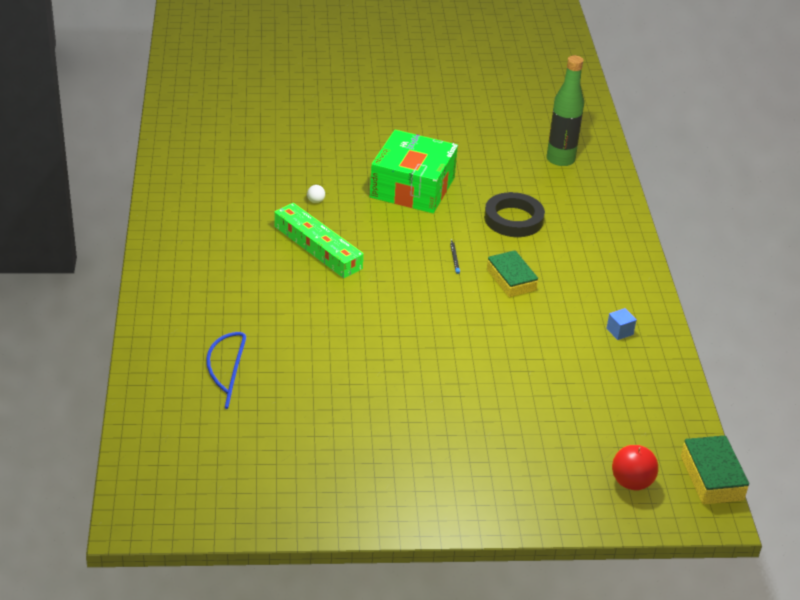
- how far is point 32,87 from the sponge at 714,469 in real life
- ~6.2 feet
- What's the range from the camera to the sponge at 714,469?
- ~7.5 feet
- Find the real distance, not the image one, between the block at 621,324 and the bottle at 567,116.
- ~1.8 feet
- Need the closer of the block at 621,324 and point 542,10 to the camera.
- the block at 621,324
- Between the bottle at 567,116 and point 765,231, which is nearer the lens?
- the bottle at 567,116
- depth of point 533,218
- ~9.2 feet
